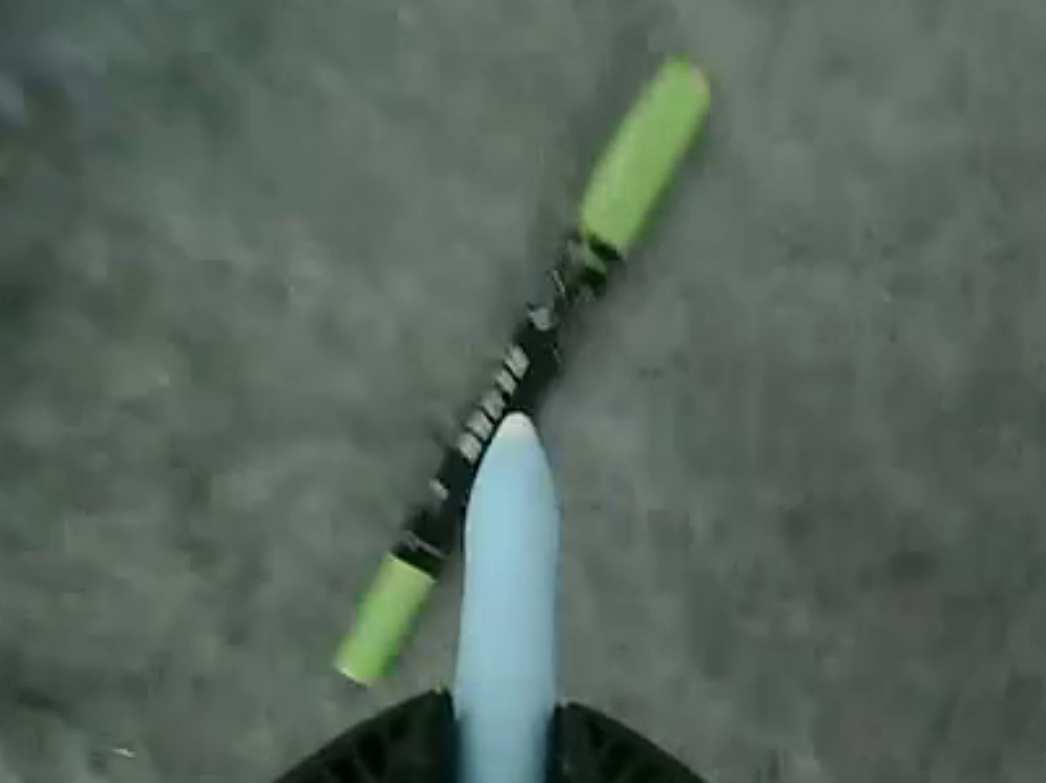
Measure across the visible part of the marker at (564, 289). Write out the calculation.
Real size: about 14.1 cm
Opposite edges: (343, 675), (694, 66)
Apparent size = sqrt((694 - 343)^2 + (675 - 66)^2) = 703 px
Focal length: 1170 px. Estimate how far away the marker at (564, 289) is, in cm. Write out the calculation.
Distance = focal length * real size / apparent size = 1170 * 14.1 / 703 = 23.5 cm
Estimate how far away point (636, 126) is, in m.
0.235
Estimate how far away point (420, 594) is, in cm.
22.9
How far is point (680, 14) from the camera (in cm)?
24.4
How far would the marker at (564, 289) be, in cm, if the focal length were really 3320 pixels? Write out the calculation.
Distance = focal length * real size / apparent size = 3320 * 14.1 / 703 = 66.6 cm
